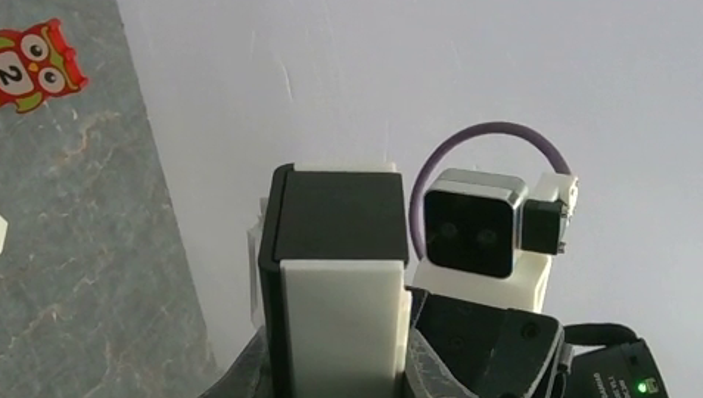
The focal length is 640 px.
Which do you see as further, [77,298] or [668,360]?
[668,360]

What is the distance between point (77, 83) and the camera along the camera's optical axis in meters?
0.46

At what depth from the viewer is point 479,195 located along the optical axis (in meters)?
0.28

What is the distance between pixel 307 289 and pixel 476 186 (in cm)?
19.6

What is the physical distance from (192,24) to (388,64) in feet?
0.84

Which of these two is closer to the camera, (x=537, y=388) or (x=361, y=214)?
(x=361, y=214)

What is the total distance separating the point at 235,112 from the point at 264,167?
0.259ft

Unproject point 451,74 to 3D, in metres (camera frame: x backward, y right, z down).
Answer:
(-0.805, 0.124, -0.153)

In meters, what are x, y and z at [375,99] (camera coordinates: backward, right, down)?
(-0.814, 0.030, -0.123)

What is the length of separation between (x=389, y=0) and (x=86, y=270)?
0.50 metres

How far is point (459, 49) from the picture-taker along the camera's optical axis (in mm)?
805

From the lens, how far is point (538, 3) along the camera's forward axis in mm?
795

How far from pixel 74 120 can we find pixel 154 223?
15.5 cm

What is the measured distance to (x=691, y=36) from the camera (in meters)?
0.78

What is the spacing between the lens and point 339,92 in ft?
2.68

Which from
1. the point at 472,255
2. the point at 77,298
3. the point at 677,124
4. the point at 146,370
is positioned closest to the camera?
the point at 472,255

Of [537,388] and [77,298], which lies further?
[77,298]

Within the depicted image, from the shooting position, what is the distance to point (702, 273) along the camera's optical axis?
2.558 ft

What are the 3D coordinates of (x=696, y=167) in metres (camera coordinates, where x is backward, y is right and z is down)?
(-0.779, 0.421, -0.038)

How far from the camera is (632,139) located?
786mm

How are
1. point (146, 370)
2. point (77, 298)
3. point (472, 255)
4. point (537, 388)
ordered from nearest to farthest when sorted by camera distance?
point (537, 388) → point (472, 255) → point (77, 298) → point (146, 370)

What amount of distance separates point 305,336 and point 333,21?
75.9 cm

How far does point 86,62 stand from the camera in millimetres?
639
